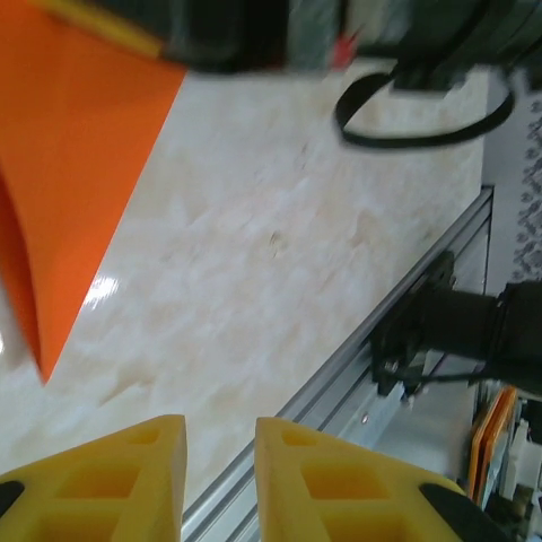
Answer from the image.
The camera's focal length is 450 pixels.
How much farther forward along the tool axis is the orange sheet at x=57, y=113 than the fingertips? 3 inches.
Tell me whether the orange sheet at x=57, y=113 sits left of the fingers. Yes.
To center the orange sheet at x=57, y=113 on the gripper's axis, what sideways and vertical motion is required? Left 2 inches, then up 2 inches.
